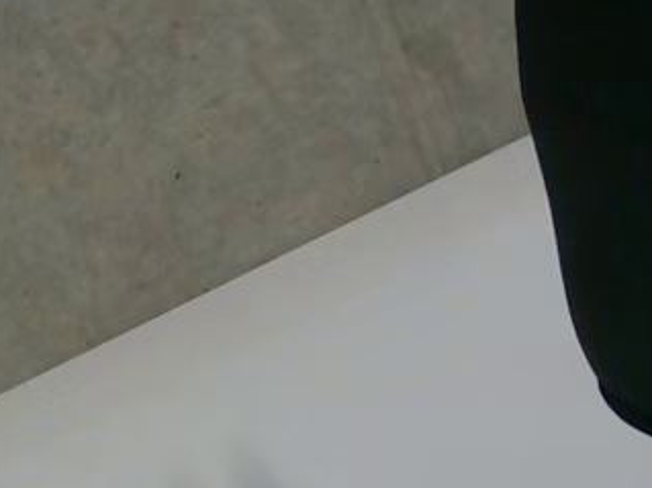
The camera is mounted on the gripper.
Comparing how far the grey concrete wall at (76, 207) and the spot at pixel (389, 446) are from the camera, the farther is the grey concrete wall at (76, 207).
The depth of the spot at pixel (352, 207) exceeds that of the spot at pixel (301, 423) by 314 millimetres.
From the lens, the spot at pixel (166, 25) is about 634 millimetres away.
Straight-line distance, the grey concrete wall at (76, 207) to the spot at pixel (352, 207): 235 millimetres.
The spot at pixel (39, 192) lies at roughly 625 millimetres from the camera.
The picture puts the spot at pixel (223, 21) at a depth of 647 millimetres.
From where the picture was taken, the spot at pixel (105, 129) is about 633 millimetres away.
